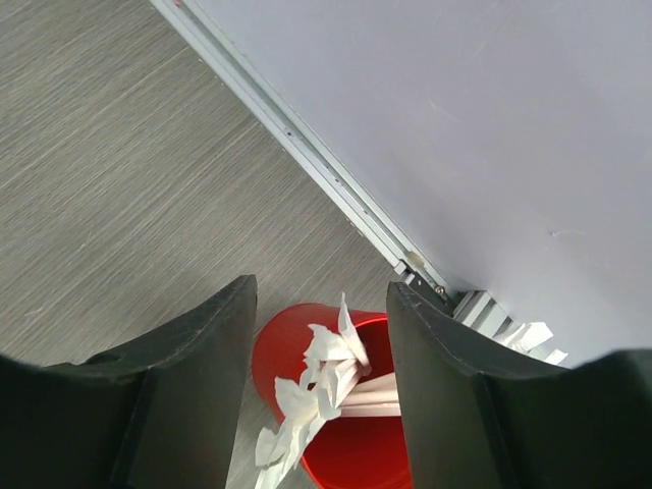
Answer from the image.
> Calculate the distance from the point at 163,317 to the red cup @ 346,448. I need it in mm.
180 millimeters
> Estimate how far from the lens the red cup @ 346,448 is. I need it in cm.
27.1 centimeters
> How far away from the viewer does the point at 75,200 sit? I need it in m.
0.318 meters
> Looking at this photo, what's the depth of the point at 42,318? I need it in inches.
11.9 inches
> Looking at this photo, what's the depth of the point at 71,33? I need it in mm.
329 millimeters
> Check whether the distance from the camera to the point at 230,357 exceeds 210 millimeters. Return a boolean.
False
